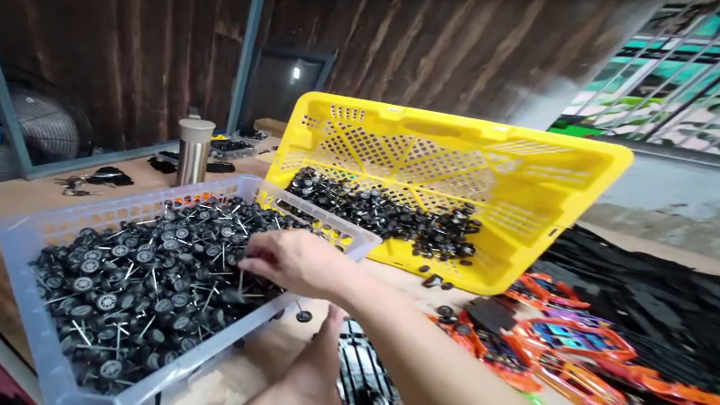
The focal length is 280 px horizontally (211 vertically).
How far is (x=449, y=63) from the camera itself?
1.89 metres

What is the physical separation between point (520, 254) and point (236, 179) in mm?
510

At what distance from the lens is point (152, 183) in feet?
1.90

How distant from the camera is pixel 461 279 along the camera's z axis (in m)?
0.64

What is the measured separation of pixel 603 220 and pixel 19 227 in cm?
272.2

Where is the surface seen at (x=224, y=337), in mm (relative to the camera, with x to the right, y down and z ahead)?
(-107, 150, 212)

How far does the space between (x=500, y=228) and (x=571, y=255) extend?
1.026 feet

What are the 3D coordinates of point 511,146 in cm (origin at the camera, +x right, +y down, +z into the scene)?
(23.7, -13.2, 61.6)

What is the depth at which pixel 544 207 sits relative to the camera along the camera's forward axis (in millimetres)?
605

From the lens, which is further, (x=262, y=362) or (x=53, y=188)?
(x=53, y=188)

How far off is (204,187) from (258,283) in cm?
26.2

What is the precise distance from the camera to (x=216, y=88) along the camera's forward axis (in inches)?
69.35

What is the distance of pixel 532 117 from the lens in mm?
2005

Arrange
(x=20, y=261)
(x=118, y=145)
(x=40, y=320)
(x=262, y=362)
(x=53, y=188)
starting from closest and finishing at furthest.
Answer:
(x=40, y=320) → (x=20, y=261) → (x=262, y=362) → (x=53, y=188) → (x=118, y=145)

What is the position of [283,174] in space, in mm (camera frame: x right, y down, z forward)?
(-158, -79, 587)

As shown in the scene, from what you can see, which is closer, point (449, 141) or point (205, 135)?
point (205, 135)

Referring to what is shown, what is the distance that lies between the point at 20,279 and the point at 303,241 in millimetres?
264

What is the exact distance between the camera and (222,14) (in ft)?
4.69

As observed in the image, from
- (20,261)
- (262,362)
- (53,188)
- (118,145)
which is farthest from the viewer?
(118,145)

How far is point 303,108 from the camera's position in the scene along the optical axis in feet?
1.71

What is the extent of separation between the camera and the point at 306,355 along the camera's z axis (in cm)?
28.4

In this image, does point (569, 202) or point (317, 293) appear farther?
point (569, 202)

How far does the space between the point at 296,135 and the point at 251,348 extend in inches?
18.52
